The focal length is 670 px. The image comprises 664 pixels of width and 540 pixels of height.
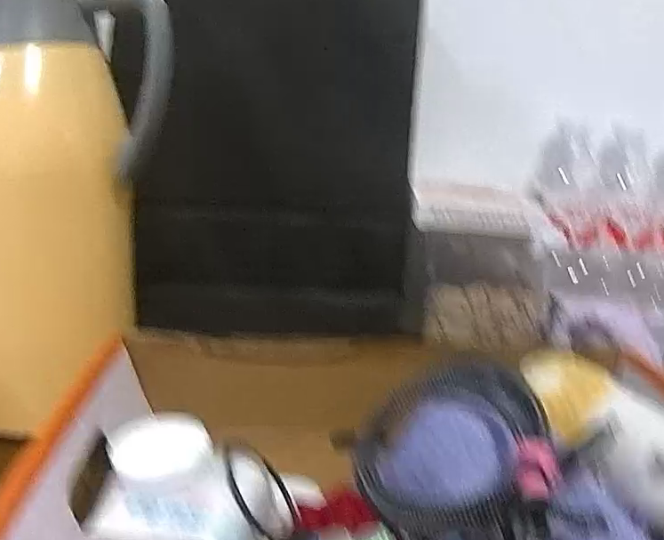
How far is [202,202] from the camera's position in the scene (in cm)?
52.4

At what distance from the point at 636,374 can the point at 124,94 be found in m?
0.432

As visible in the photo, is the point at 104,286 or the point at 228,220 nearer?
the point at 104,286

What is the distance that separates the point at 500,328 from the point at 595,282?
0.463ft

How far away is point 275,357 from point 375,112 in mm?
216

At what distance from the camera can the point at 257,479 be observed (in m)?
0.256

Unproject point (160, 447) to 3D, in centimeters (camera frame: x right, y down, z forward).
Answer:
(-6.8, 6.7, 24.6)

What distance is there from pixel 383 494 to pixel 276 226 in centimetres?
29.3

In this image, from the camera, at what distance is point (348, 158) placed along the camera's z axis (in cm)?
51.0

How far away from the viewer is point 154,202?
524 millimetres

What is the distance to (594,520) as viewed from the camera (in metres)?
0.232

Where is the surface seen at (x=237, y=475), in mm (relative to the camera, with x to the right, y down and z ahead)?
(-38, 80, 250)

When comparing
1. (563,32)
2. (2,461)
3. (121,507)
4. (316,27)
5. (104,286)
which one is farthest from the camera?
(563,32)

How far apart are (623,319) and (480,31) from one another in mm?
308

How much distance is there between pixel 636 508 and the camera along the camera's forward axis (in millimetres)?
246

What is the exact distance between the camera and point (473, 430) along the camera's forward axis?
284 mm

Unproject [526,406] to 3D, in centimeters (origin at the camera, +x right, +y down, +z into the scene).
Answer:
(8.4, 5.8, 27.5)

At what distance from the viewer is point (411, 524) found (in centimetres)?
25.0

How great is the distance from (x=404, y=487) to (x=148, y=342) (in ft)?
0.582

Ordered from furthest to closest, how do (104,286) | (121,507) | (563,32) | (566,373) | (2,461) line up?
(563,32) → (104,286) → (2,461) → (566,373) → (121,507)

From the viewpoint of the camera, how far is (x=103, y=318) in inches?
16.17

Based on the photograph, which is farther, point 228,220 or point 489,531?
point 228,220

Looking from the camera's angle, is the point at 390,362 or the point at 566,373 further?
the point at 390,362
